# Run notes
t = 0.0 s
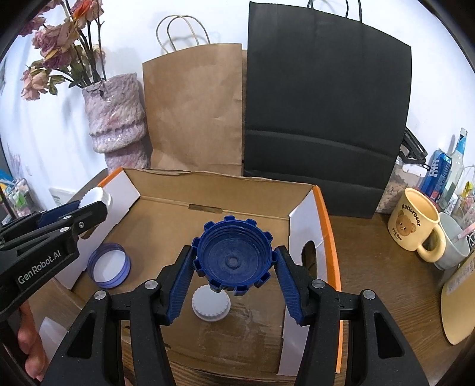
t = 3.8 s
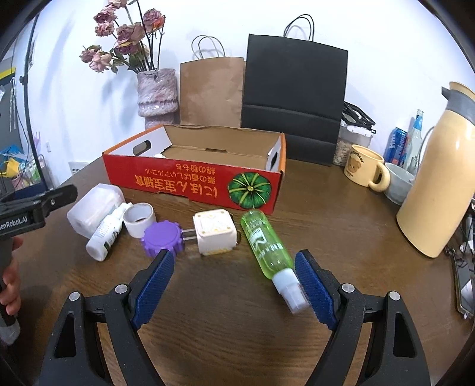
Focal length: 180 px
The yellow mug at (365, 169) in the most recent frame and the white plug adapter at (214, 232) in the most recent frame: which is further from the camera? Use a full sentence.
Of the pair the yellow mug at (365, 169) in the most recent frame and the white plug adapter at (214, 232) in the most recent frame, the one farther out is the yellow mug.
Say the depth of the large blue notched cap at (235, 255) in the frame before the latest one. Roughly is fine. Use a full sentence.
The estimated depth of the large blue notched cap at (235, 255) in the frame before the latest one from the camera is 0.11 m.
